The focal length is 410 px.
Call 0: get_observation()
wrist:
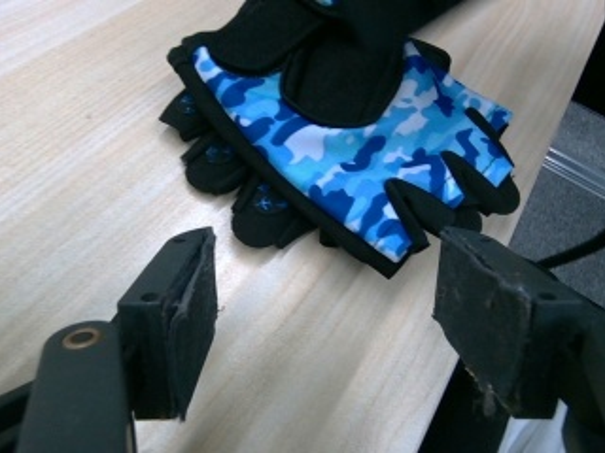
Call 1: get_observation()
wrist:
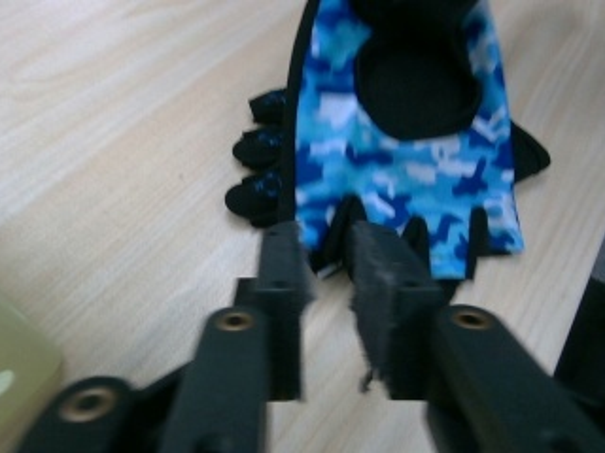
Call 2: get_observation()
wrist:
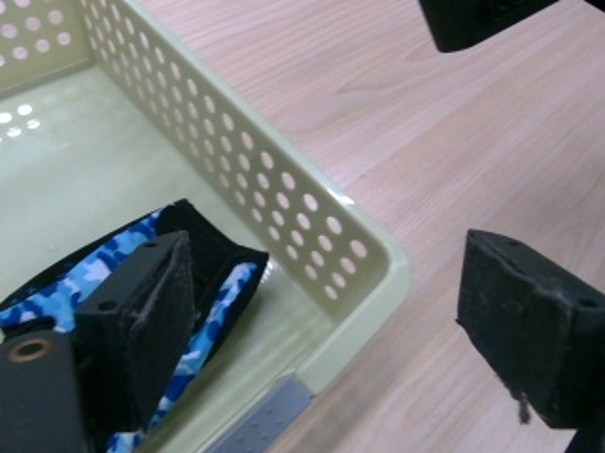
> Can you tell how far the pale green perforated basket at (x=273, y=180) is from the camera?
203 mm
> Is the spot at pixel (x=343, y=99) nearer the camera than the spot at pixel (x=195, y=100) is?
no
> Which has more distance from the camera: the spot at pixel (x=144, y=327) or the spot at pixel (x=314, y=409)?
the spot at pixel (x=314, y=409)
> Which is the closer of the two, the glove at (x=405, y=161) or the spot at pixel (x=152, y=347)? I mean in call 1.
the spot at pixel (x=152, y=347)
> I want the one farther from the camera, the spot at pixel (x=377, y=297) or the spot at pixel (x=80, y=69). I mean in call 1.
the spot at pixel (x=80, y=69)
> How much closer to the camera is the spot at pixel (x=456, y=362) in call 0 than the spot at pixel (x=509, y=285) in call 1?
24 mm
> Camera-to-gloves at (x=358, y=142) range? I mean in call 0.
140 mm
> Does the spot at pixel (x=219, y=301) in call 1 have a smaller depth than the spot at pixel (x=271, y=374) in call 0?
no
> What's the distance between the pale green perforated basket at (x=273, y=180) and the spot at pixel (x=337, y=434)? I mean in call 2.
129 mm
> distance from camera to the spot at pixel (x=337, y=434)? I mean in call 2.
201 mm
